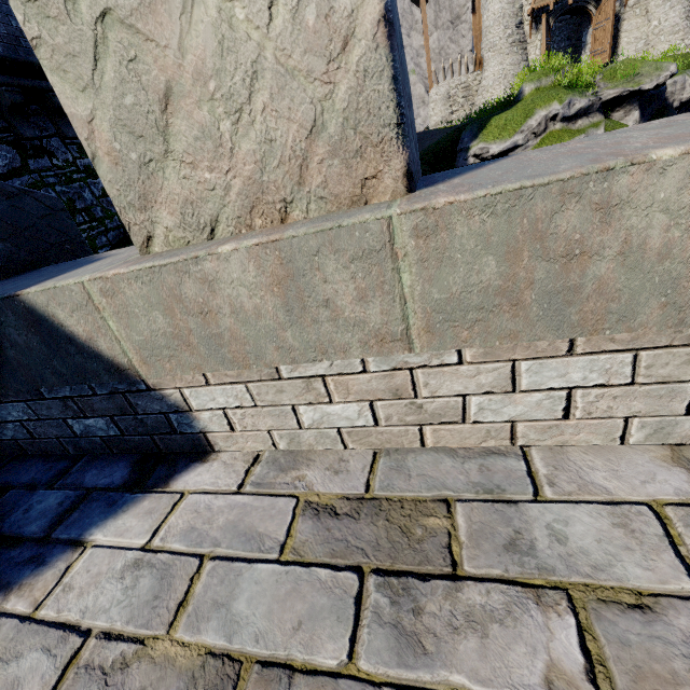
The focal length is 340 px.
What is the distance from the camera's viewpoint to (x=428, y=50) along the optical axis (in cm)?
2706

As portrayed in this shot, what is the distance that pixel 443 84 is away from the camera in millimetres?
27703

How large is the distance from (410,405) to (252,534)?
84cm

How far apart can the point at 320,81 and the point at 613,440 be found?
5.69 ft

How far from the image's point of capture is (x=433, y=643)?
97 centimetres

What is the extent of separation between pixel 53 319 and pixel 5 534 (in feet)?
3.80

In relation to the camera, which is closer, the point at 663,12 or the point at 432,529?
the point at 432,529

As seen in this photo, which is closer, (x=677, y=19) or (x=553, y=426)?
(x=553, y=426)

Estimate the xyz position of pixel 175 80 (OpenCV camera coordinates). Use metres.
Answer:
(-0.63, -0.98, 1.27)

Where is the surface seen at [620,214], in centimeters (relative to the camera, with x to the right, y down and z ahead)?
(78, -37, 97)

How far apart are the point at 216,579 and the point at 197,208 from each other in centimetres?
149

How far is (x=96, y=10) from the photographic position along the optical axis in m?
1.21

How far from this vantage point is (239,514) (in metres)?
1.51

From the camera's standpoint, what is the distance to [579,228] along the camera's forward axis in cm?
101

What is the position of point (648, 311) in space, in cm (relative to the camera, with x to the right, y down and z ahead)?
(96, -11, 109)

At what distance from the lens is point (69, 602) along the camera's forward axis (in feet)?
4.38

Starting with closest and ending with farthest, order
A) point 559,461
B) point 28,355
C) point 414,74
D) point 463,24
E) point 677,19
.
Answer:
point 559,461 → point 28,355 → point 677,19 → point 463,24 → point 414,74

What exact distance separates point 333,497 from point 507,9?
107ft

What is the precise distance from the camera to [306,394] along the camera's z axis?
157 cm

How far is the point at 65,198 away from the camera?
787 cm

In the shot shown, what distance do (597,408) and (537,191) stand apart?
86cm

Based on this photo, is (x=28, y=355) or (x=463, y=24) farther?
(x=463, y=24)

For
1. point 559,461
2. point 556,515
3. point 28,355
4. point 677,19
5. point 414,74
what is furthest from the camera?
point 414,74
